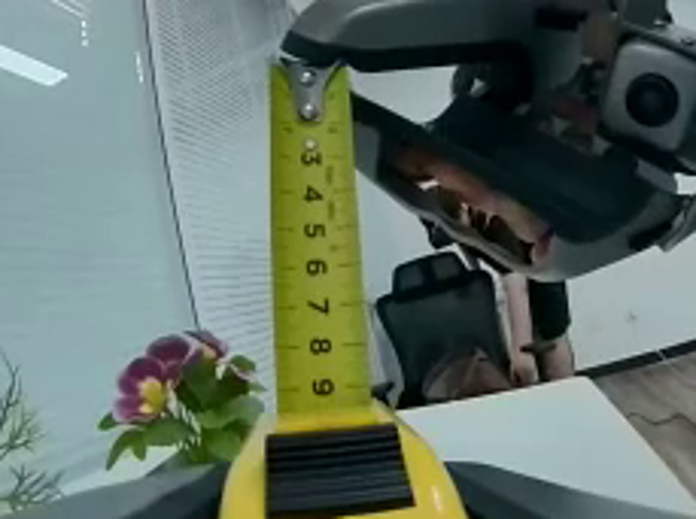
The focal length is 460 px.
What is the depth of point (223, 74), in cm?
122.2
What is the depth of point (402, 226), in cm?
297.4
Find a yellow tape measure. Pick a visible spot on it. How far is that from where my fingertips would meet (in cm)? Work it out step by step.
Where the fingertips would meet: at (366, 453), depth ≈ 11.0 cm
Yellow tape measure: at (314, 180), depth ≈ 12.1 cm
Forward = object depth − fingertip depth = 12.1 − 11.0 = 1.1 cm
Right of the fingertips ≈ -1.4 cm
Down from the fingertips ≈ -7.0 cm
Distance = √(forward² + right² + down²) = √(1.1² + (-1.4)² + (-7.0)²) = 7.2 cm
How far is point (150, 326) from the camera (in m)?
0.72
